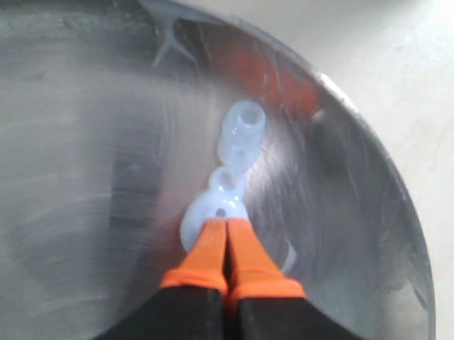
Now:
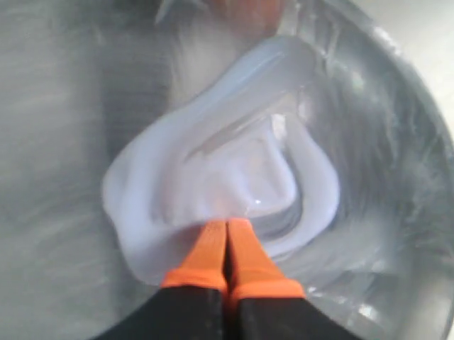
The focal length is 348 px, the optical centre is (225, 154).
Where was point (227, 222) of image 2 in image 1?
moved
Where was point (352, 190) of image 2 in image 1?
[322, 189]
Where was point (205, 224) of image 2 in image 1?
moved
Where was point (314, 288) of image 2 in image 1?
hidden
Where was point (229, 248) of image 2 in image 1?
on the gripper
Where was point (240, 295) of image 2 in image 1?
on the gripper
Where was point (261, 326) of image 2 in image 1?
on the gripper
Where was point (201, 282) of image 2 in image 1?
on the gripper
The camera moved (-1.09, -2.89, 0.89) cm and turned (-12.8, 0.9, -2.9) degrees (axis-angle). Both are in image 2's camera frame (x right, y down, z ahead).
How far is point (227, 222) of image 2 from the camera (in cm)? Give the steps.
In image 1: it moved, so can't triangulate
Estimated depth ≈ 11.3 cm
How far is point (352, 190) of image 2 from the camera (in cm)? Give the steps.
In image 1: (322, 189)
Lens distortion: small
Corrected for the turn = (322, 189) rotated by (12.8, -0.9, 2.9) degrees = (316, 116)
Shift in y = 116 - 190 = -74 px
Pixels from centre = 116 - 154 = -38 px
Depth = (focal length · move down - pixels from centre · move ahead) / shift = (348 · (-2.89) - (-38) · 0.89) / (-74) = (-1005.72 - (-33.82)) / (-74) = -971.9 / (-74) = 13.1 cm
